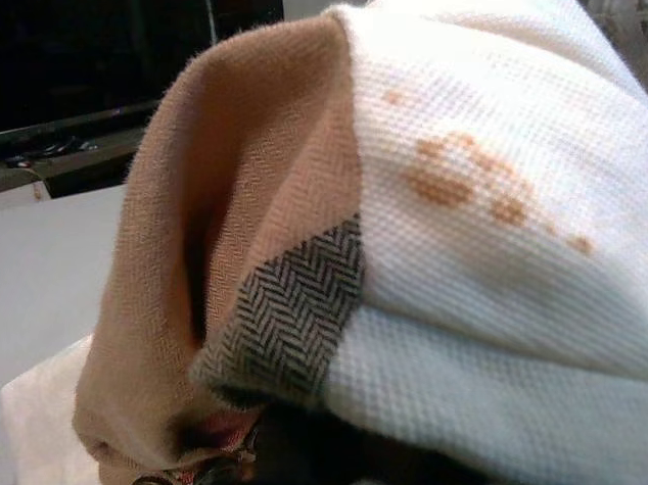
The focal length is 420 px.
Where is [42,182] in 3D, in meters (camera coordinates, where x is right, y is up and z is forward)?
(-0.753, 0.161, 1.123)

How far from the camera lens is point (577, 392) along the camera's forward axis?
0.061m

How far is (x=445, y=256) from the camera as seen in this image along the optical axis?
0.058 metres

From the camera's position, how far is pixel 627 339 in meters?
0.061

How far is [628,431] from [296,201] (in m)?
0.061

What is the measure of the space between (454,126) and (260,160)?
3.1 centimetres

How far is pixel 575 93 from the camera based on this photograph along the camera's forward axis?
66 millimetres

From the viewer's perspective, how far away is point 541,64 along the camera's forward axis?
67 mm

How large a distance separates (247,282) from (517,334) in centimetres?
4.0

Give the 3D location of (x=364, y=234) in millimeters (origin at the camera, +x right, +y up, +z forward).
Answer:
(6, 1, 57)

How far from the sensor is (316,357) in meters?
0.059

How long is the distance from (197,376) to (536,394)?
5.3 cm

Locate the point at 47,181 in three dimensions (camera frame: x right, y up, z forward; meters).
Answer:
(-0.752, 0.167, 1.142)

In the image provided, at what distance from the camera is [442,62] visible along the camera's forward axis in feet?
0.205

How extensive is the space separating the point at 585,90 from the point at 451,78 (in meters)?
0.024

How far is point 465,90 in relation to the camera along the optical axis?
0.062m

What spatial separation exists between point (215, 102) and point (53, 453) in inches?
9.81

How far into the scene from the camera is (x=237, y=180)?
0.073 meters
